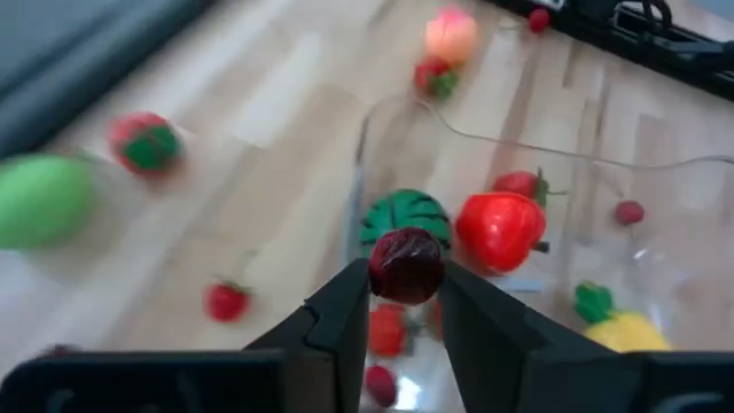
In the real world, how wide is the dark red berry seen at <406, 265>, in mm? -> 20
